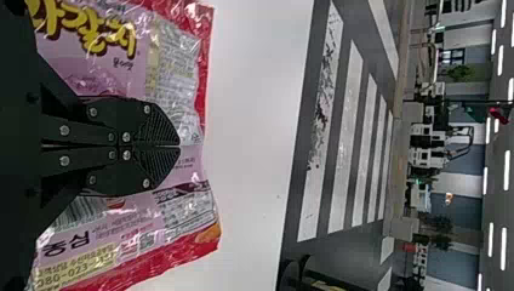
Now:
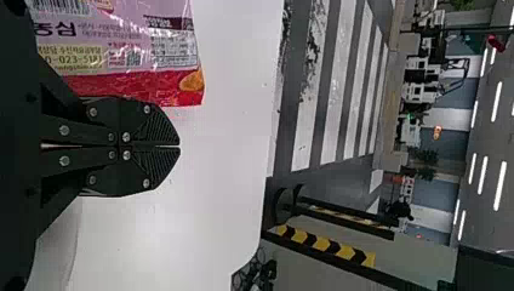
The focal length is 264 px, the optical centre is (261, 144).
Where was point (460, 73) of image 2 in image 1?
[465, 139]
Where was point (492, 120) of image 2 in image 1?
[505, 187]
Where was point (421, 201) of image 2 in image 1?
[437, 274]
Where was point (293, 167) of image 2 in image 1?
[300, 237]
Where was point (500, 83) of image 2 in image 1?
[507, 151]
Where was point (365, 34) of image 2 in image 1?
[370, 103]
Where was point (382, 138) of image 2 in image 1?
[391, 203]
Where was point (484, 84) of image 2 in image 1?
[491, 151]
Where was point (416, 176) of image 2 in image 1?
[429, 244]
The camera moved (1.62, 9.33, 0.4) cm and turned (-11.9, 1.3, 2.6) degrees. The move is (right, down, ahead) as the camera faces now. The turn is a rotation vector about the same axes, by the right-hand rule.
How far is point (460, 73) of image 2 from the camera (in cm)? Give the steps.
In image 1: (465, 139)
Lens distortion: small
With the camera's turn undone = (465, 139) rotated by (11.9, -1.3, -2.6) degrees = (460, 74)
Disparity in y = 74 - 73 = 1 px, too small to triangulate
Estimated depth ≈ 1077.5 cm
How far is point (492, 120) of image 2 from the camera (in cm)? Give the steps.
In image 1: (505, 187)
Lens distortion: small
With the camera's turn undone = (505, 187) rotated by (11.9, -1.3, -2.6) degrees = (493, 121)
Disparity in x = 493 - 492 = 1 px, too small to triangulate
Estimated depth ≈ 813.2 cm
